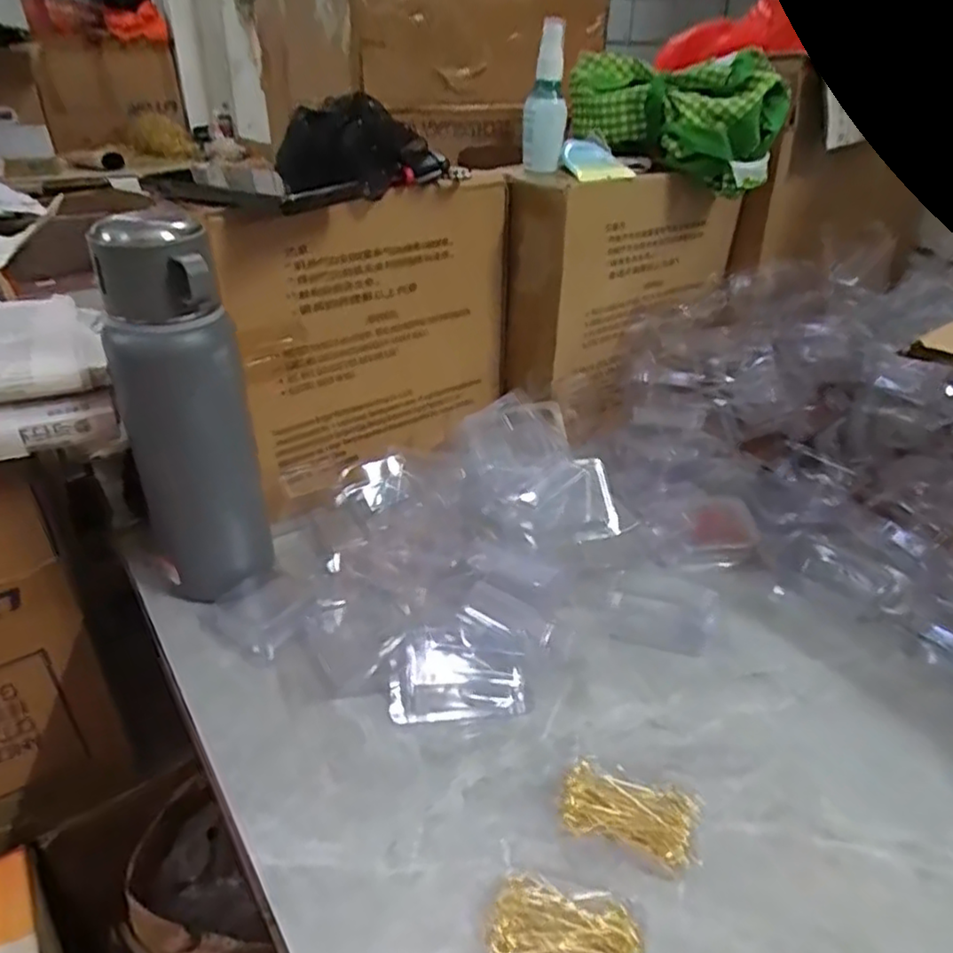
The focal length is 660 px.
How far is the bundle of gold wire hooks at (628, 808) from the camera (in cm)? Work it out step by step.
Edge pixels: (561, 788), (692, 836)
Physical size ~ 7.7 cm
Size in pixels = sqrt((692 - 561)**2 + (836 - 788)**2) = 140 px
Depth = focal length * physical size / size in pixels = 660 * 7.7 / 140 = 36.3 cm
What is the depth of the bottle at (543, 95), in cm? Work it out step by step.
Edge pixels: (553, 16), (540, 174)
Physical size ~ 14.4 cm
Size in pixels = sqrt((553 - 540)**2 + (174 - 16)**2) = 159 px
Depth = focal length * physical size / size in pixels = 660 * 14.4 / 159 = 59.8 cm
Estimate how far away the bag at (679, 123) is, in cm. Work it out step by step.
Edge pixels: (569, 117), (788, 117)
Physical size ~ 22.0 cm
Size in pixels = 788 - 569 = 219 px
Depth = focal length * physical size / size in pixels = 660 * 22.0 / 219 = 66.3 cm
